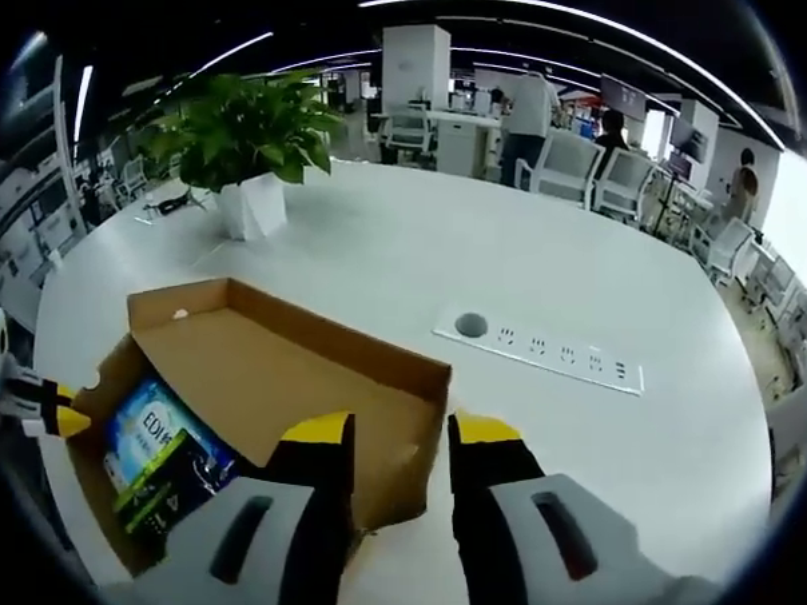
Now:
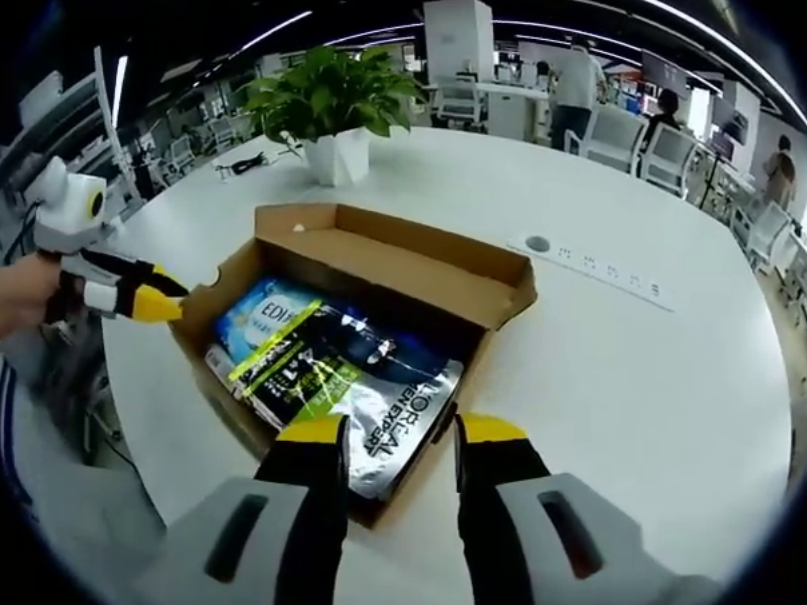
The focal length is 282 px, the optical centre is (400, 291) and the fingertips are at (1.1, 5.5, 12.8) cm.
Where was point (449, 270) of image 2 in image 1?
[352, 379]
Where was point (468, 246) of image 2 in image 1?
[376, 351]
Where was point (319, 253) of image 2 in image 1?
[197, 356]
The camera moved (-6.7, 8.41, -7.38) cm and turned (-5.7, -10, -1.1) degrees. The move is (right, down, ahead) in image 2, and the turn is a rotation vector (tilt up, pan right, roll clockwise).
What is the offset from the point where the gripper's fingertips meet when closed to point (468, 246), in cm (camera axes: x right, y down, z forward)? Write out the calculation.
Same point in image 1: (376, 351)
Lens distortion: small
Without the rotation = (376, 351) rotated by (5.7, 10, 1.1) degrees = (425, 322)
Disparity in y = 322 - 246 = 76 px
Pixels from centre = 322 - 291 = 31 px
Depth = (focal length * move down - pixels from centre * move ahead) / disparity = (282 * 8.41 - 31 * (-7.38)) / 76 = (2371.62 - (-228.78)) / 76 = 2600.4 / 76 = 34.2 cm
Right of the camera ≈ 8.4 cm
Down from the camera ≈ -5.6 cm
Offset = (right, down, depth) - fingertips = (8.4, -5.6, 34.2) - (1.1, 5.5, 12.8) = (7.3, -11.1, 21.4) cm
Is that point where the fingertips would close? no
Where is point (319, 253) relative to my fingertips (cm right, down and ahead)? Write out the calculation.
Same point in image 1: (197, 356)
Lens distortion: too large to triangulate
Depth ≈ 30.3 cm
Right of the camera ≈ -9.0 cm
Down from the camera ≈ -4.3 cm
Offset = (right, down, depth) - fingertips = (-9.0, -4.3, 30.3) - (1.1, 5.5, 12.8) = (-10.1, -9.8, 17.5) cm
Is that point where the fingertips would close? no
